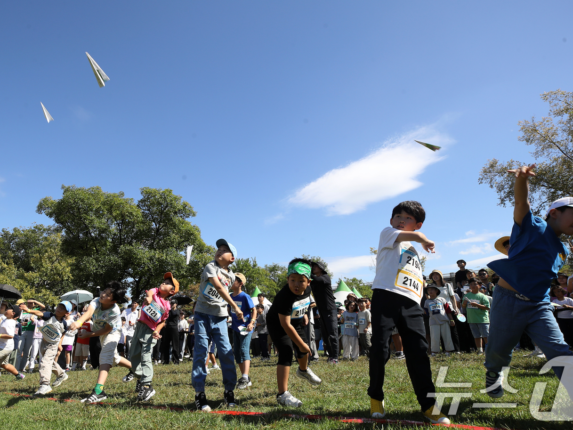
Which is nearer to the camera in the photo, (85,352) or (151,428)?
(151,428)

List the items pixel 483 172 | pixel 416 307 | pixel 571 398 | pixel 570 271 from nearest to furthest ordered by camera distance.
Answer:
pixel 571 398 < pixel 416 307 < pixel 483 172 < pixel 570 271

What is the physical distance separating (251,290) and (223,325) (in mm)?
45937

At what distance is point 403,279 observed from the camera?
3.35m

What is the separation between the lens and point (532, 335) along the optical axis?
309 cm

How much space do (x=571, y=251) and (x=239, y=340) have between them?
18.9 feet

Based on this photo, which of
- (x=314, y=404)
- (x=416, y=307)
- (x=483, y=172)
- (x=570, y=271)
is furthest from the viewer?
(x=570, y=271)

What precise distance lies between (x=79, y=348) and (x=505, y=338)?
1320 cm

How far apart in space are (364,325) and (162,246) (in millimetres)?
25245

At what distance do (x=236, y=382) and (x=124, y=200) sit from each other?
108ft

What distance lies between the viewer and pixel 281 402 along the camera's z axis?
426cm

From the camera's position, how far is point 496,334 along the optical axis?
3222 millimetres

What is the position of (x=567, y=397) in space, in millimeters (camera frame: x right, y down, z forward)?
(2655, 1726, 3479)

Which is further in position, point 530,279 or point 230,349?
point 230,349

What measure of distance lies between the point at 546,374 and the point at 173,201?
107 ft

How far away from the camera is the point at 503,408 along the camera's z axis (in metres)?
3.42

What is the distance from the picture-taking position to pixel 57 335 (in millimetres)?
7022

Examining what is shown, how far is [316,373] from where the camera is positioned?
697cm

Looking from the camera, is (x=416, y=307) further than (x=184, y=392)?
No

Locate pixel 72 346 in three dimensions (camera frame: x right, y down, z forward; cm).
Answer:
(-780, 481, 1329)

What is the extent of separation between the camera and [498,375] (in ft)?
11.1

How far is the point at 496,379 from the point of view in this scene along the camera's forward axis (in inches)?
134

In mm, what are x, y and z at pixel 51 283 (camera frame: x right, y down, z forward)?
(-25682, 7458, 39711)
